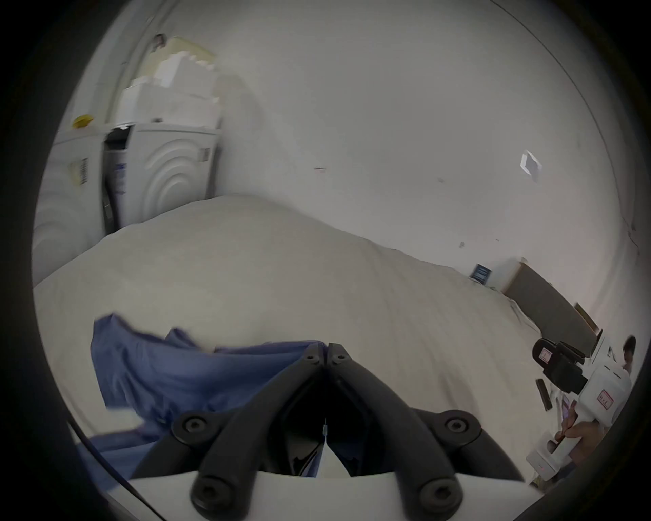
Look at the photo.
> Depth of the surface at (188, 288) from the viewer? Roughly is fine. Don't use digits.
thirty-two centimetres
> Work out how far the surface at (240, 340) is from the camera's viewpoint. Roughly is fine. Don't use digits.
twenty-eight centimetres
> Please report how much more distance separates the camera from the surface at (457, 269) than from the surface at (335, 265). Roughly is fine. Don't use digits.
fifty-one centimetres
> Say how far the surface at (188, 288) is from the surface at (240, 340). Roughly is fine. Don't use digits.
sixteen centimetres
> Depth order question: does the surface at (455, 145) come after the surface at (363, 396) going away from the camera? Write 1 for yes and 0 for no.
1
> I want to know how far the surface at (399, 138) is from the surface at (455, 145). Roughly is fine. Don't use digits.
thirty-four centimetres
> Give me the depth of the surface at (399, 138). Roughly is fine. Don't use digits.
eighty-three centimetres
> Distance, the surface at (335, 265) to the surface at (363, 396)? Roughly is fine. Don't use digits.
fifty-six centimetres
